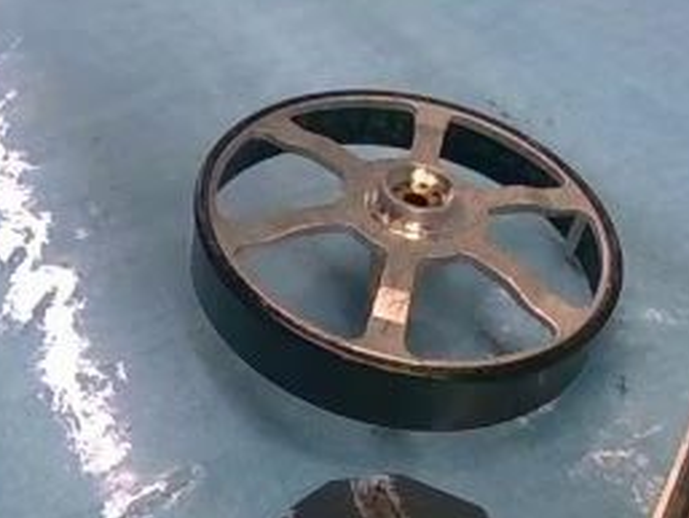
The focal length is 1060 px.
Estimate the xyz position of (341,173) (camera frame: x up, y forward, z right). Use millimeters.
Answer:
(17, 215, -1)

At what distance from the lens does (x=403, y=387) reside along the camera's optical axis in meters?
0.18

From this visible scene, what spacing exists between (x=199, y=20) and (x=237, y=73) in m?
0.04

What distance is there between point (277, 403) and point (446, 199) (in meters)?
0.05

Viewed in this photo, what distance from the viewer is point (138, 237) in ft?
0.85

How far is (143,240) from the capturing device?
0.847 feet

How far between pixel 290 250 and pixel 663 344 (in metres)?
0.09

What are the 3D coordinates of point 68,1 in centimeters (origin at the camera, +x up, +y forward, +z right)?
(8.9, 37.3, -9.6)

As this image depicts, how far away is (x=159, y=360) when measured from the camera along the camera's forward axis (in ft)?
0.73

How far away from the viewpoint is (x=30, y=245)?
0.855ft

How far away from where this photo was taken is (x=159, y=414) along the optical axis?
0.688ft

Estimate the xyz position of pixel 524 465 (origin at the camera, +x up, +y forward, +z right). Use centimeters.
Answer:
(-3.8, 19.2, 3.3)

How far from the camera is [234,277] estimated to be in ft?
0.63

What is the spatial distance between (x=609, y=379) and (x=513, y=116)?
100 millimetres

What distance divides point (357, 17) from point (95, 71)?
0.275 ft

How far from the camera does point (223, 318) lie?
7.70 inches

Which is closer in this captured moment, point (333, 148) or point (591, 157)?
point (333, 148)

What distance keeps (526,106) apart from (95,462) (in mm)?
156

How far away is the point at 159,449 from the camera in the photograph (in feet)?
0.66
